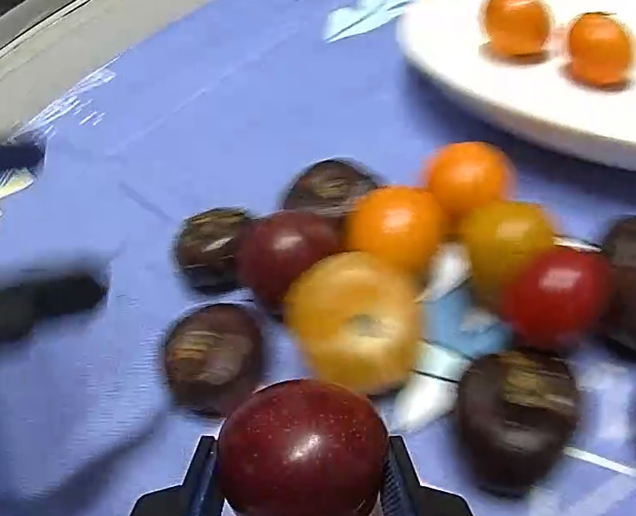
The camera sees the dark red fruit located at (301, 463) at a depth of 9.5 cm.
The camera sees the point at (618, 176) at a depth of 20.3 cm.
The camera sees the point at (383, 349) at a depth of 14.5 cm.
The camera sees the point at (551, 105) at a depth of 24.0 cm.
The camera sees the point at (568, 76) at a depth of 25.5 cm.
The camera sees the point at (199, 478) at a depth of 9.4 cm.
